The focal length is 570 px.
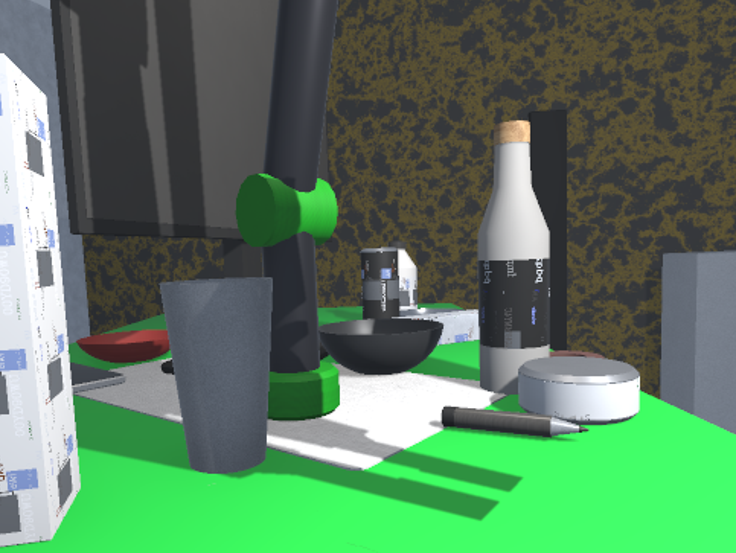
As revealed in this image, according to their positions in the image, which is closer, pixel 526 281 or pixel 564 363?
pixel 564 363

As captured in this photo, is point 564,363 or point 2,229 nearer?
point 2,229

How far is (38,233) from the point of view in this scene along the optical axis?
10.47 inches

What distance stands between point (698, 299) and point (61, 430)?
7.187 feet

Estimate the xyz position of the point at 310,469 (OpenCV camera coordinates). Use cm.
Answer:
(-3.4, 11.5, 33.0)

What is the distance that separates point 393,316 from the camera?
0.795m

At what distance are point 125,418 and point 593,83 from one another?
2671mm

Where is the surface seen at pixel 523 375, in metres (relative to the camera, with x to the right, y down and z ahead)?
(0.117, 0.076, 0.434)

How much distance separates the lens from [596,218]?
2.655 metres

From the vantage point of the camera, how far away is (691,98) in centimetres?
253.2

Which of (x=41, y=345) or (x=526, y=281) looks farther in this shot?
(x=526, y=281)

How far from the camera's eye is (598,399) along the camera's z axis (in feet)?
1.311

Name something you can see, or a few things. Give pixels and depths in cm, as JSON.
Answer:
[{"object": "monitor", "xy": [165, 89], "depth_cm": 51.7}, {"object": "bottle", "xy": [512, 267], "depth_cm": 48.5}, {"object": "bowl", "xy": [380, 348], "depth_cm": 54.7}, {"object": "marker", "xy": [508, 422], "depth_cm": 38.0}]

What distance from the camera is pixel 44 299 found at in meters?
0.267

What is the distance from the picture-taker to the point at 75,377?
1.893 feet

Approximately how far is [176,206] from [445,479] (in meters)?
0.356

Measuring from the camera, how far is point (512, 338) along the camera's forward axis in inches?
19.18

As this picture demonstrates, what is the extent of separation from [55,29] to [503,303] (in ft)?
1.308
